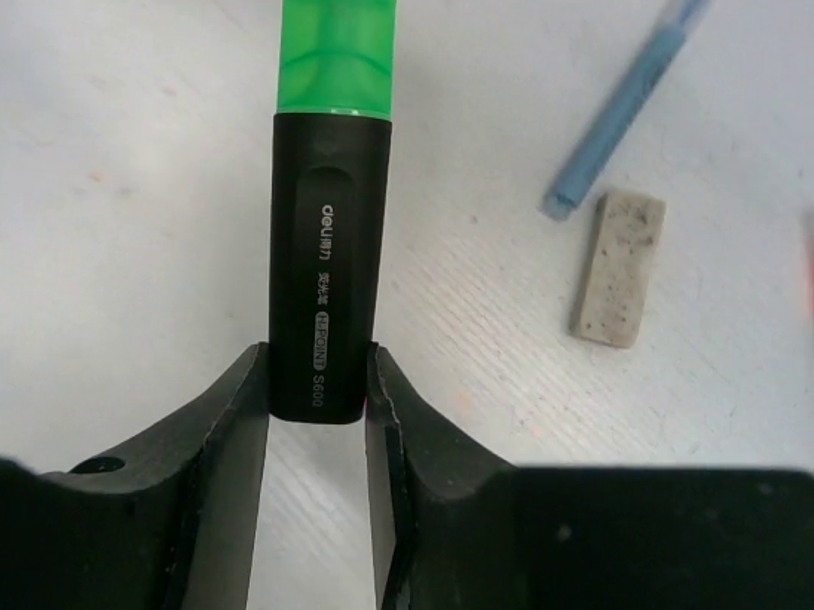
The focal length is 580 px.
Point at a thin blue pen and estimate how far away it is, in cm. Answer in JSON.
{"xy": [678, 21], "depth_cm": 21.7}
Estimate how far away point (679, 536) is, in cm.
3.2
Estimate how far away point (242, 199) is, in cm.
22.8
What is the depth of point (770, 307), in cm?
20.7
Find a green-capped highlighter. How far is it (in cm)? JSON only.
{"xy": [334, 86], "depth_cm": 12.6}
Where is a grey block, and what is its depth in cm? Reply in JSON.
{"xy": [629, 224], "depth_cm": 20.3}
